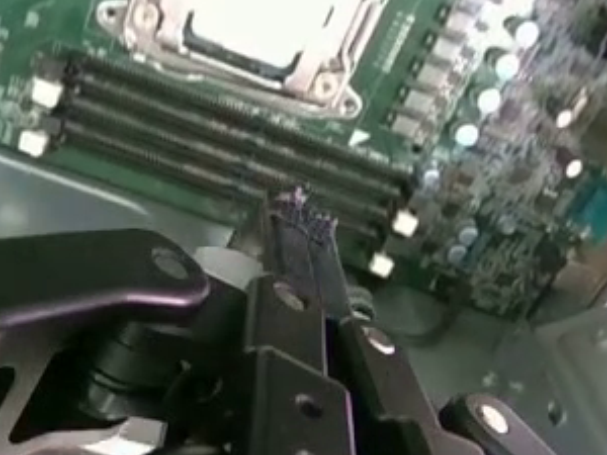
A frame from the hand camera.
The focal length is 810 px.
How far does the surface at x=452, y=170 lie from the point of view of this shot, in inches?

Looks like 12.8 inches.

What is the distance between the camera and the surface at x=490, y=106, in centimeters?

Maybe 30.6 centimeters.

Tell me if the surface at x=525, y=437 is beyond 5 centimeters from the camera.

yes

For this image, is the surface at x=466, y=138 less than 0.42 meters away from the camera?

yes

